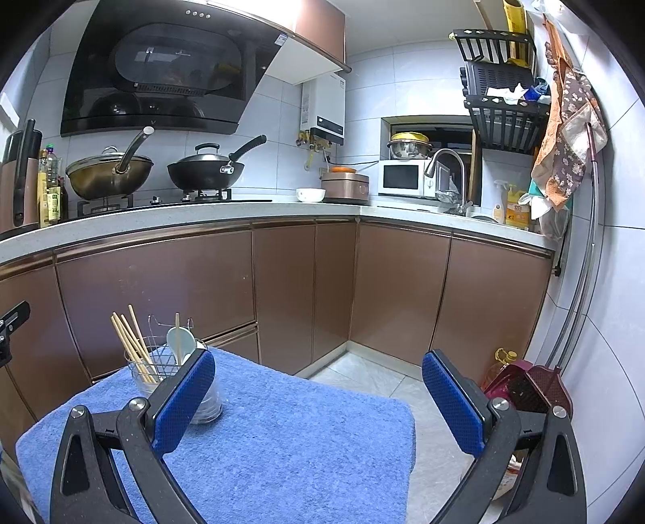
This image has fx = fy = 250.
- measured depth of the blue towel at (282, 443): 0.320 metres
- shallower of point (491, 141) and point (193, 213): point (193, 213)
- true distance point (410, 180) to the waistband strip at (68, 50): not in this picture
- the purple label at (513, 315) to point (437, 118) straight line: no purple label in view
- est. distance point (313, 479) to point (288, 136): 1.635 metres
